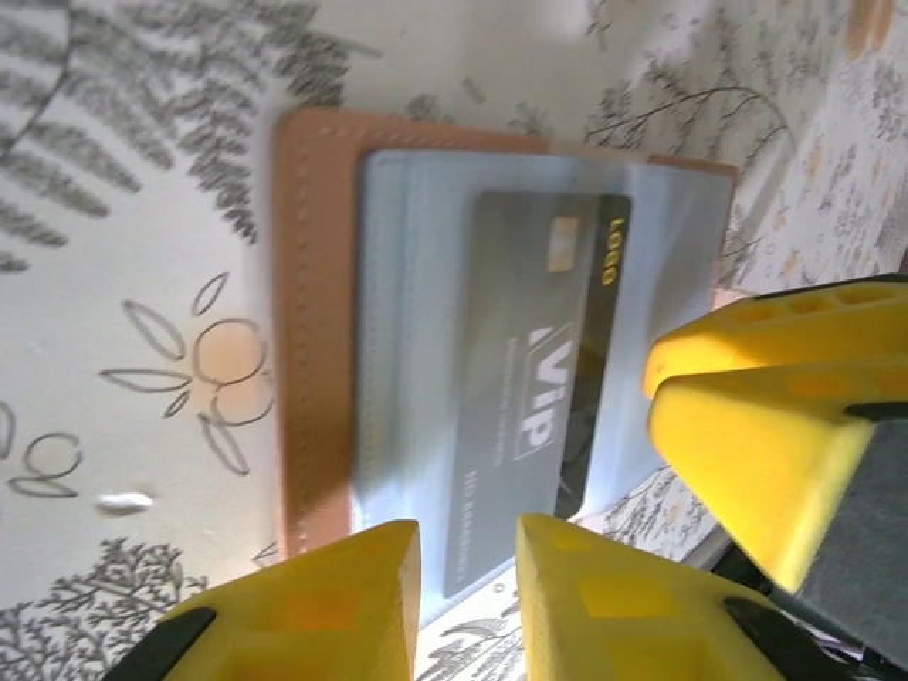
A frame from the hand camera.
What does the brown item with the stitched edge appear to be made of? Leather or imitation leather
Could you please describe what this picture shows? A grey and black card marked "Vip" lies on a pale, stitched panel with a brown border, on a white surface patterned with plants, with yellow gripper fingers visible at the edges of the view.
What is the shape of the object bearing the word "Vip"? A flat rectangle
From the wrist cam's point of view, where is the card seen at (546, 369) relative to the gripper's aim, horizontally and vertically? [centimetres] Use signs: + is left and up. (-1.8, 1.1)
